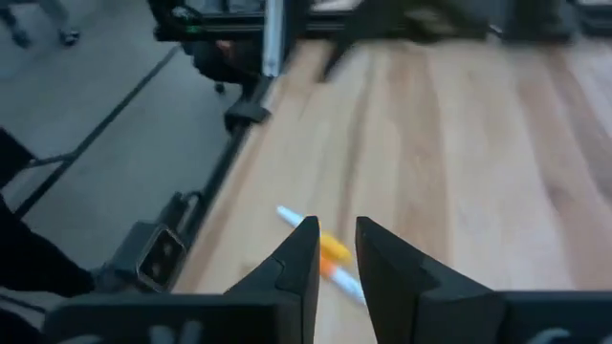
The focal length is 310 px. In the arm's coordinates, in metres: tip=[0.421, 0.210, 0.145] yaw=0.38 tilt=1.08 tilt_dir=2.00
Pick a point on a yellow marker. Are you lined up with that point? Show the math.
Yellow marker: at (335, 249)
Spot straight below the gripper: (342, 338)
Offset right in the image ≈ -0.002 m
Offset up in the image ≈ 0.069 m
Image right, in the arm's axes = (cos(yaw), sin(yaw)) = (cos(0.38), sin(0.38)) = (0.929, 0.371)
Image up, in the arm's axes = (-sin(yaw), cos(yaw)) = (-0.371, 0.929)
Move = offset right × image right + offset up × image up = -0.002 × (0.929, 0.371) + 0.069 × (-0.371, 0.929) = (-0.027, 0.063) m
Goal = tip + move = (0.421, 0.210) + (-0.027, 0.063) = (0.394, 0.273) m
Distance to move = √((-0.027)² + 0.063²) = 0.069 m
Lined up (within 0.02 m)? 0.069 ≥ 0.02, so no
